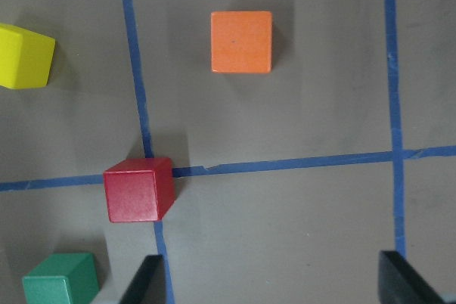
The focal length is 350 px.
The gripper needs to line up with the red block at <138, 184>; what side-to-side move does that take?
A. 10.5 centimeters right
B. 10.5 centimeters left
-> B. 10.5 centimeters left
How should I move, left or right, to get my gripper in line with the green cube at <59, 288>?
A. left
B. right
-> A. left
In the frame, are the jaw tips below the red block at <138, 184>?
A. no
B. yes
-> B. yes
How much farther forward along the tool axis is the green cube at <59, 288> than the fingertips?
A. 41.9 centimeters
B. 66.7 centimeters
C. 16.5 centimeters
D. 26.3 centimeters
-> C. 16.5 centimeters
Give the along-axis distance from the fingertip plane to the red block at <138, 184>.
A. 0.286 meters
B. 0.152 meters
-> B. 0.152 meters
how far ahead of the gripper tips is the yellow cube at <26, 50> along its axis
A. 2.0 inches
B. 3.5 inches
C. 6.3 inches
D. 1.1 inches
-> C. 6.3 inches
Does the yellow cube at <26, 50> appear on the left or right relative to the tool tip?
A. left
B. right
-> A. left
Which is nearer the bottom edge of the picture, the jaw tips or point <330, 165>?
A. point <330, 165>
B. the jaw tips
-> B. the jaw tips
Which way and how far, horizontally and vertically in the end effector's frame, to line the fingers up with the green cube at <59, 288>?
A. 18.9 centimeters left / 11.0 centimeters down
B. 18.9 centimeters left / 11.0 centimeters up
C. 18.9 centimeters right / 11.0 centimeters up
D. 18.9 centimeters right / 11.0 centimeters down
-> A. 18.9 centimeters left / 11.0 centimeters down
